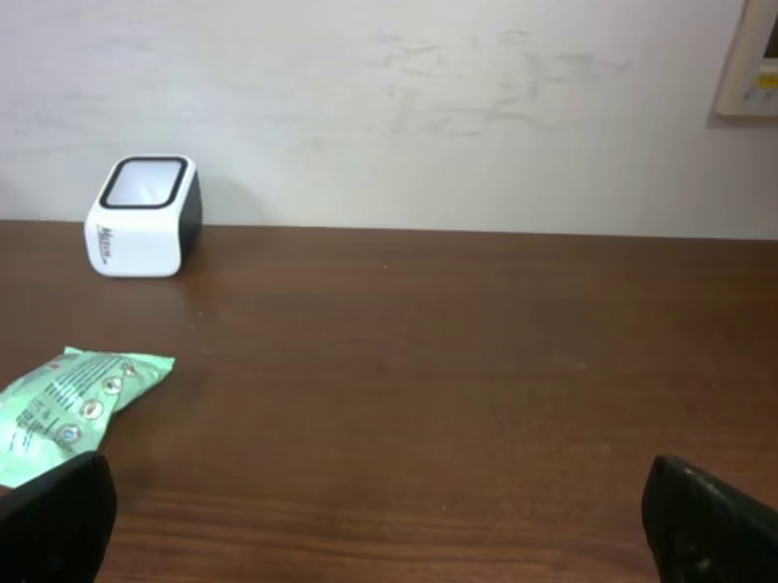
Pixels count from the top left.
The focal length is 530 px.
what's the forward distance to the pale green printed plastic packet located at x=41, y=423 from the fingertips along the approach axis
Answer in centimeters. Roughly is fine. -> 14 cm
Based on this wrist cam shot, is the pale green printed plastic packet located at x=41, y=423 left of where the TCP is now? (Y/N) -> Y
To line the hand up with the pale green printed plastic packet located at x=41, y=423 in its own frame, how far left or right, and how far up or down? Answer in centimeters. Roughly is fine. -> left 17 cm, down 10 cm
